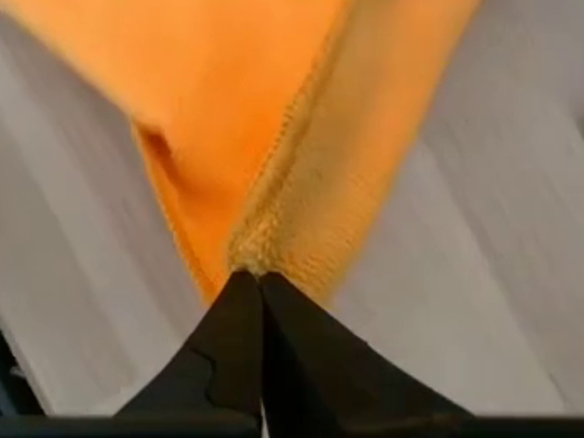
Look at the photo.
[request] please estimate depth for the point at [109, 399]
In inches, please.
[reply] About 9in.
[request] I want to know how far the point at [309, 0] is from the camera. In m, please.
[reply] About 0.19m.
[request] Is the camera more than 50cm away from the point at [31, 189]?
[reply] No.
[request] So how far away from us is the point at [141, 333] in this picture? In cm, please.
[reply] About 22cm.
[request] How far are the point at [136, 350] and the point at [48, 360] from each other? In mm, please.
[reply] About 41mm.
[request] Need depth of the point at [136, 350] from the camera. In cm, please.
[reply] About 22cm.
